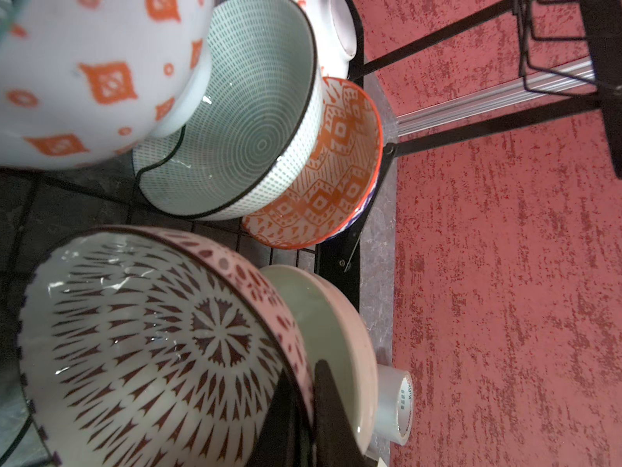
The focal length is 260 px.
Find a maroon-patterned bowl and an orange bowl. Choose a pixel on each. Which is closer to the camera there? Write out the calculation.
Maroon-patterned bowl: at (159, 336), depth ≈ 12.8 cm
Orange bowl: at (276, 222), depth ≈ 18.9 cm
Compare the depths: 12.8 < 18.9
Closer to the camera: maroon-patterned bowl
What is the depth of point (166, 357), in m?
0.129
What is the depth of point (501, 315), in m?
0.471
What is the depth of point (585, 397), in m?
0.389
